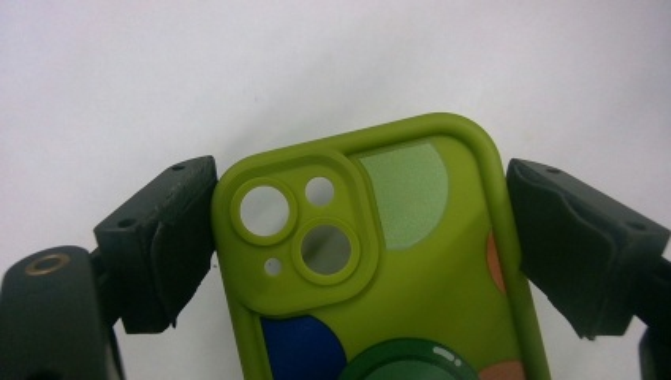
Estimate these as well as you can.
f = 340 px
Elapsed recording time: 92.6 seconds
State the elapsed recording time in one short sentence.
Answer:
The elapsed recording time is 92.6 seconds.
distance camera the point at (464, 342)
(in mm)
Answer:
roughly 85 millimeters
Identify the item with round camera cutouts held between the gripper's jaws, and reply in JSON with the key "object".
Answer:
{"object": "phone case"}
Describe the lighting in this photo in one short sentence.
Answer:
The lighting is soft and somewhat dim, with faint shadows.
Which one is deeper in the image, the lime-green phone case seen at (380, 262) or the point at (0, 206)?
Answer:
the point at (0, 206)
which one is more distant the point at (360, 83) or the point at (157, 328)
Answer:
the point at (360, 83)
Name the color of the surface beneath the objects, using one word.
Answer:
White
Would you say the point at (496, 195) or the point at (459, 95) is farther from the camera?
Answer:
the point at (459, 95)
